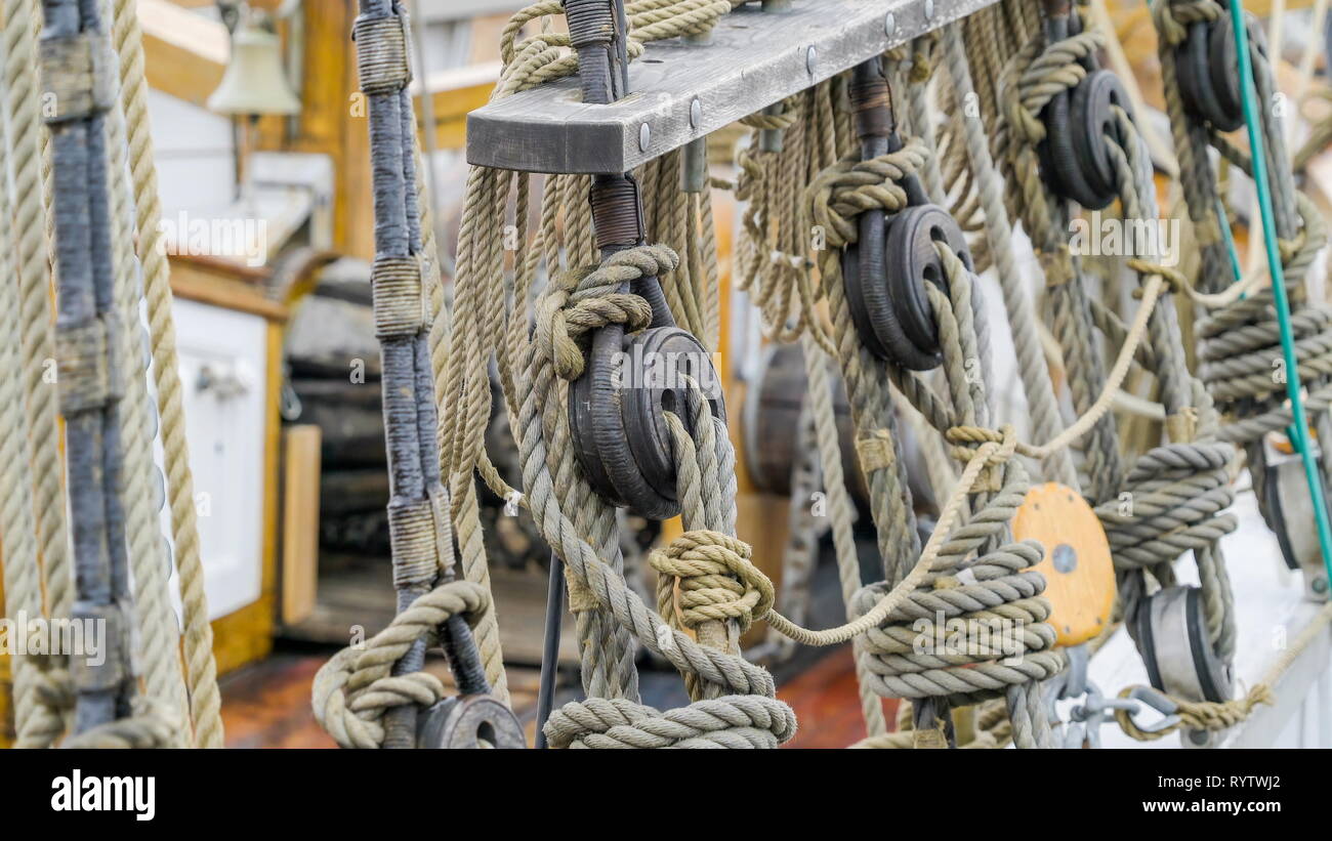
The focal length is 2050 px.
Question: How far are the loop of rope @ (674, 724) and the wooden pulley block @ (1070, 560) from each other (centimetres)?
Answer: It comes to 73.2 centimetres.

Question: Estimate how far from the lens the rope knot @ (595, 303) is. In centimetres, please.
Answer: The camera is 160.4 centimetres from the rope knot @ (595, 303).

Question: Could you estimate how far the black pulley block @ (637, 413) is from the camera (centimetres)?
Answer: Close to 160.0 centimetres.

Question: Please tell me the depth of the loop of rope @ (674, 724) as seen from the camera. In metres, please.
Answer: It's roughly 1.560 metres from the lens.

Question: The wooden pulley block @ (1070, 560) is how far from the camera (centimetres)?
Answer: Looks like 215.4 centimetres.

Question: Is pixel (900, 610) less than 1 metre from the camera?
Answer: Nope

